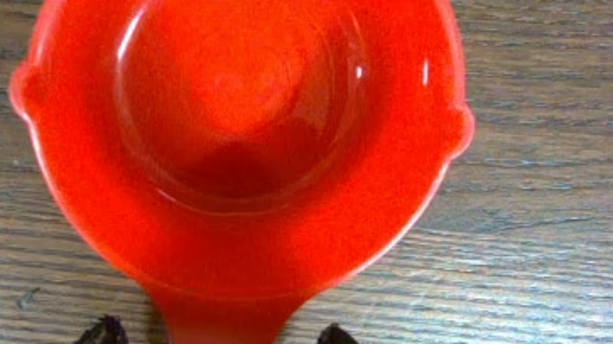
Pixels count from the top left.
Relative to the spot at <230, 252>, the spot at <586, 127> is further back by 3 centimetres.
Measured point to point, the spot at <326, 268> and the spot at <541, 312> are 6 centimetres apart.
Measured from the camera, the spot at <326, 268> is 8 centimetres away.
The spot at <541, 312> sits 12 centimetres from the camera.
